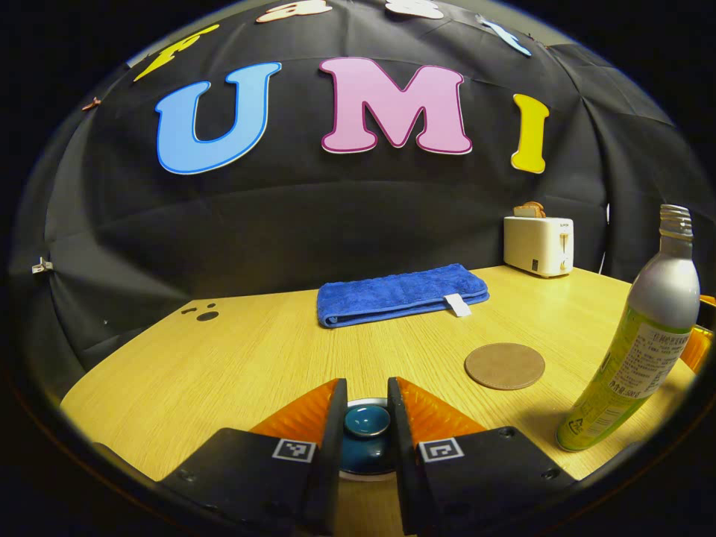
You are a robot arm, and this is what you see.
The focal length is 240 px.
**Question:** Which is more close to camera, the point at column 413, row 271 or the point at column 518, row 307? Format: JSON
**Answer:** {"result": "point at column 518, row 307"}

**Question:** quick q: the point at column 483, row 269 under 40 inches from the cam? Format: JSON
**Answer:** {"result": true}

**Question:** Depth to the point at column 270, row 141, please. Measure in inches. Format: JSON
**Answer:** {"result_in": 16.3}

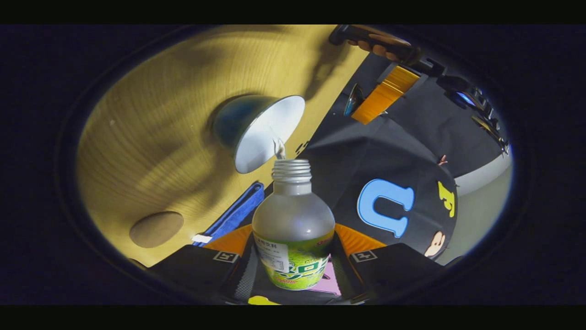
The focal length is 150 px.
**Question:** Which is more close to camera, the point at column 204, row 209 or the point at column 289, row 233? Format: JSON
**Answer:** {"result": "point at column 289, row 233"}

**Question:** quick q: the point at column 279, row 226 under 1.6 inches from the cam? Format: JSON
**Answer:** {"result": false}

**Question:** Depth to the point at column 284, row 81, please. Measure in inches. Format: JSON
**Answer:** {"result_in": 7.0}

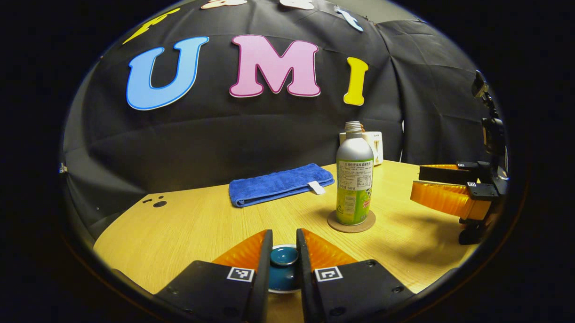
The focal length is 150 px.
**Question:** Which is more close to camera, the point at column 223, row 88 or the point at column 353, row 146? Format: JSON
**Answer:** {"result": "point at column 353, row 146"}

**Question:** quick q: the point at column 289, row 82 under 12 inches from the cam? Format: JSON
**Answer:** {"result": false}

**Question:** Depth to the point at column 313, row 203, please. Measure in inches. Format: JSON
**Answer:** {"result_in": 13.9}

